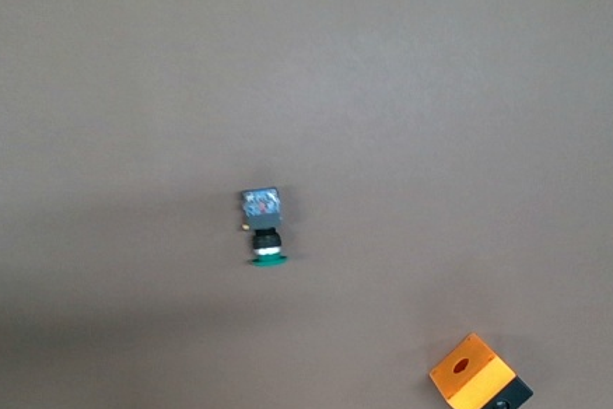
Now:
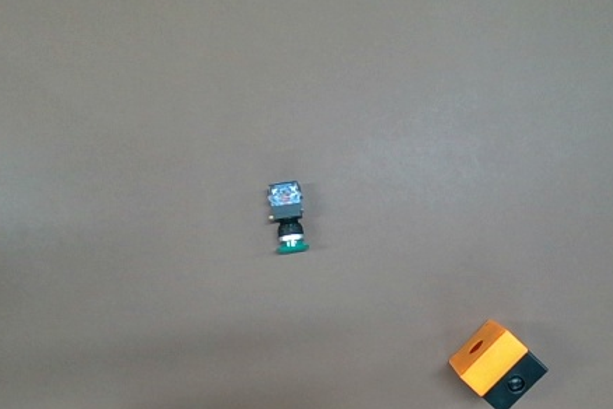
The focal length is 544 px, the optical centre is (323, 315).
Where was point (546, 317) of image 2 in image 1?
[528, 329]
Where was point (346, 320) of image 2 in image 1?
[325, 333]
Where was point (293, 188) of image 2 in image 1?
[271, 195]
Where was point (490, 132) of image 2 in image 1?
[487, 136]
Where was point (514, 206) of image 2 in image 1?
[506, 217]
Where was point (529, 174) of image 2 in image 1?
[524, 183]
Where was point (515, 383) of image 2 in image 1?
[500, 405]
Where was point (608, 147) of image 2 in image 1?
[605, 157]
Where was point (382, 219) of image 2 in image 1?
[367, 227]
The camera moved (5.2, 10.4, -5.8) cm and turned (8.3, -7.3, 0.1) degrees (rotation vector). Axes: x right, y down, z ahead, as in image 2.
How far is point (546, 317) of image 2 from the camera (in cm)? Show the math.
Same point in image 1: (528, 329)
Lens distortion: small
With the camera's turn undone = (528, 329) rotated by (-8.3, 7.3, -0.1) degrees = (616, 412)
Disparity in y = 412 - 317 = 95 px
Pixels from centre = 412 - 315 = 97 px
Depth = (focal length * move down - pixels from centre * move ahead) / disparity = (544 * 10.4 - 97 * (-5.8)) / 95 = (5657.6 - (-562.6)) / 95 = 6220.2 / 95 = 65.5 cm
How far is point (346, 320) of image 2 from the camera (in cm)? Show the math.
Same point in image 1: (325, 333)
Lens distortion: small
With the camera's turn undone = (325, 333) rotated by (-8.3, 7.3, -0.1) degrees = (396, 413)
Disparity in y = 413 - 320 = 93 px
Pixels from centre = 413 - 315 = 98 px
Depth = (focal length * move down - pixels from centre * move ahead) / disparity = (544 * 10.4 - 98 * (-5.8)) / 93 = (5657.6 - (-568.4)) / 93 = 6226 / 93 = 66.9 cm
